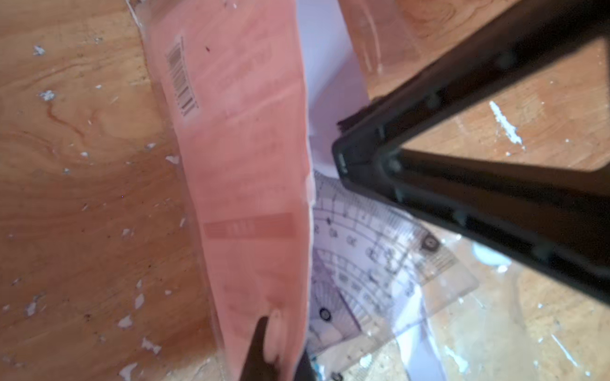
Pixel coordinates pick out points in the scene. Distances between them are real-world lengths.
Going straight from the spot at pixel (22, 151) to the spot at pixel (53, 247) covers 3.7 cm.
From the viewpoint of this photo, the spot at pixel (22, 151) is 11.1 cm away.
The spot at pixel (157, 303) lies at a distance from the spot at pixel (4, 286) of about 5.4 cm.
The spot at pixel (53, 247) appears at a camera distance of 11.3 cm.
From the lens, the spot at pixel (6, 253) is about 10.8 cm away.
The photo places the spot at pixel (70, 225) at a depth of 11.6 cm.
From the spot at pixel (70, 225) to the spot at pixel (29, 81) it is 5.7 cm.
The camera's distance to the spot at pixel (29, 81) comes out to 11.2 cm.
